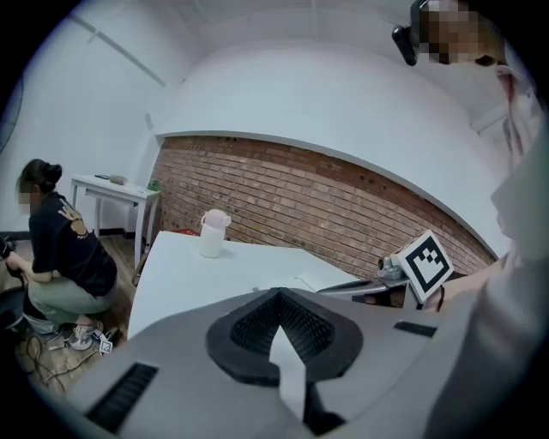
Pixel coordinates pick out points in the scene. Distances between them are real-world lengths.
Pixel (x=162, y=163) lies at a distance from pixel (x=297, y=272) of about 76.5 in.
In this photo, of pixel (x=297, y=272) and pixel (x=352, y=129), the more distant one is pixel (x=352, y=129).
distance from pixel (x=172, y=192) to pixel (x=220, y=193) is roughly 26.2 in
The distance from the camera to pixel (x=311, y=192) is 34.7 in.
